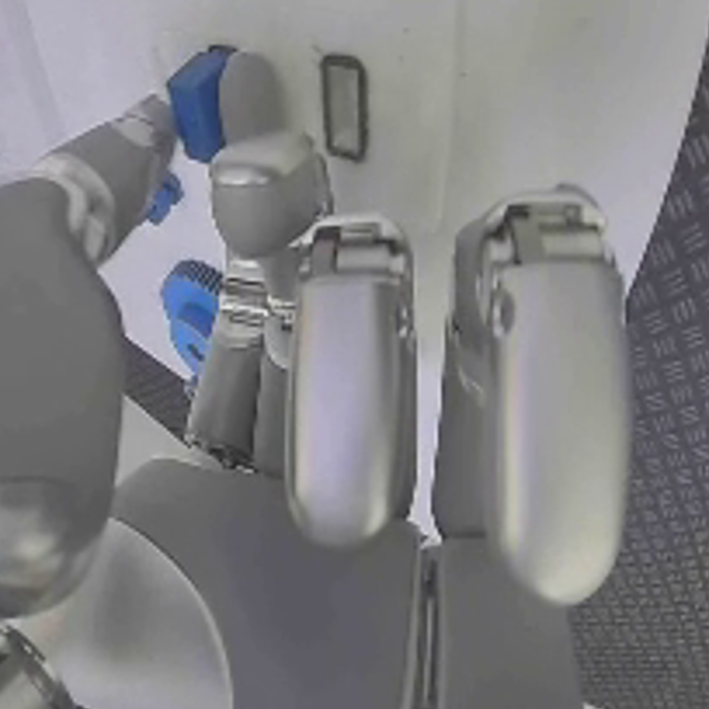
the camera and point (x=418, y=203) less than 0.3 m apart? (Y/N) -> Y.
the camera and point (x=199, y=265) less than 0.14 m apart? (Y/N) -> N.
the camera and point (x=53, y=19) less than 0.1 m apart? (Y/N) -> N.
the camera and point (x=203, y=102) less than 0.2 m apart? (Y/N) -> Y.
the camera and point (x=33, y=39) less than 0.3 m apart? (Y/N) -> Y.
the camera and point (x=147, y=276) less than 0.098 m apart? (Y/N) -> N.
